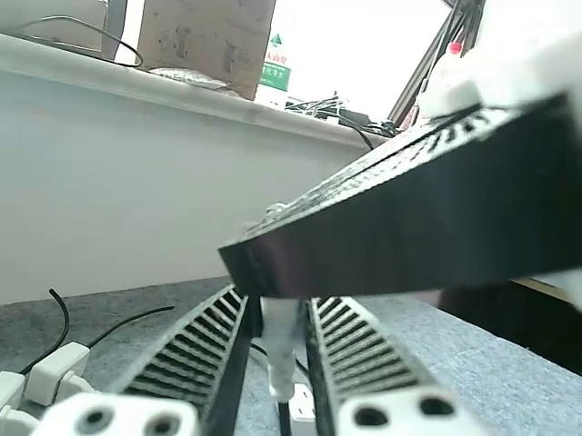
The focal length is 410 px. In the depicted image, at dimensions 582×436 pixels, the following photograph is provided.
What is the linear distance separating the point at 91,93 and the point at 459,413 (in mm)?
454

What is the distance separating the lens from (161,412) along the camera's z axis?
72mm

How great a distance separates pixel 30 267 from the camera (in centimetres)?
43.7

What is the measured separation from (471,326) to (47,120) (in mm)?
624

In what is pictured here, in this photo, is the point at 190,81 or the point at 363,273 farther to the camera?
the point at 190,81

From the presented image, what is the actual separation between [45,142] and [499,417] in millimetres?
530

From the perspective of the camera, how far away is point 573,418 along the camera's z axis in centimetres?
43.2

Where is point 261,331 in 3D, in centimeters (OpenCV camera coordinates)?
(-0.9, 3.4, 12.5)

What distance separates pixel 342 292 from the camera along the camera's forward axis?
0.079m

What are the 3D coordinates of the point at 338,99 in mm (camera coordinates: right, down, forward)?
(80, -200, 687)

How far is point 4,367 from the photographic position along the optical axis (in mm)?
338

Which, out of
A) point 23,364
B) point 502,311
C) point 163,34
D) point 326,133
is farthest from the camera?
point 502,311

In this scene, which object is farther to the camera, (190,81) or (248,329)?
(190,81)

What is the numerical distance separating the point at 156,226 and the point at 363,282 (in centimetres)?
48.5

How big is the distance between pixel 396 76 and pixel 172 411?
1054 millimetres

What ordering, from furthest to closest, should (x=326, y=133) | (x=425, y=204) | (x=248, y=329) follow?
(x=326, y=133) > (x=248, y=329) > (x=425, y=204)

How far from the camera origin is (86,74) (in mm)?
388

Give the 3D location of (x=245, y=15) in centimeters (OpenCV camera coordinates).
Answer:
(-5.5, -24.4, 49.6)

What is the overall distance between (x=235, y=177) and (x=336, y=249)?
51.9cm

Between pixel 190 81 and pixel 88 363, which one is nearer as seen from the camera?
pixel 88 363

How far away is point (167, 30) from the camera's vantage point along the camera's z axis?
445mm

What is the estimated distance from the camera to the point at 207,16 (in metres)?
0.467

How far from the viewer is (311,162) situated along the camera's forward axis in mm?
679
